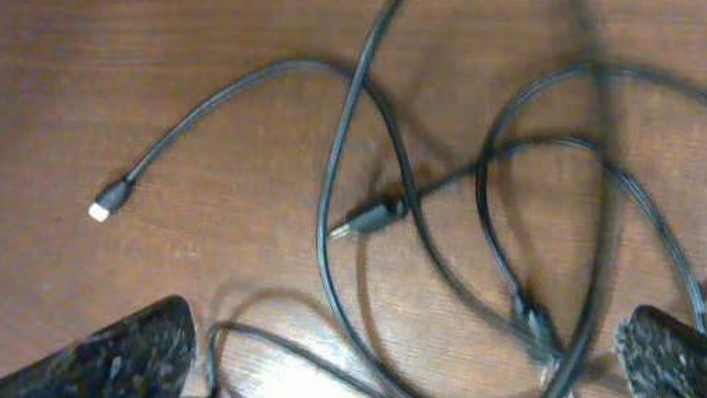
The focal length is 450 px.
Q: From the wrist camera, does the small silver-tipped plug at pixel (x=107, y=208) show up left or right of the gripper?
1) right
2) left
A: 2
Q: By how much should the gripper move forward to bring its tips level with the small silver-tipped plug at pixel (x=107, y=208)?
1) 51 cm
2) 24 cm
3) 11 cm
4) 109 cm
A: 3
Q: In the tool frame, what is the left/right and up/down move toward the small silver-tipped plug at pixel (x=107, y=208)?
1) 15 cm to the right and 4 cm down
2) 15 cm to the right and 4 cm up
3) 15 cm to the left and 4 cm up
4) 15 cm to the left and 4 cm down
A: 4
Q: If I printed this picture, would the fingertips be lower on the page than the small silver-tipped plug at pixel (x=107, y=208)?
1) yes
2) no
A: 1
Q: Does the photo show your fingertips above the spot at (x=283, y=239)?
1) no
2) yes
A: 1
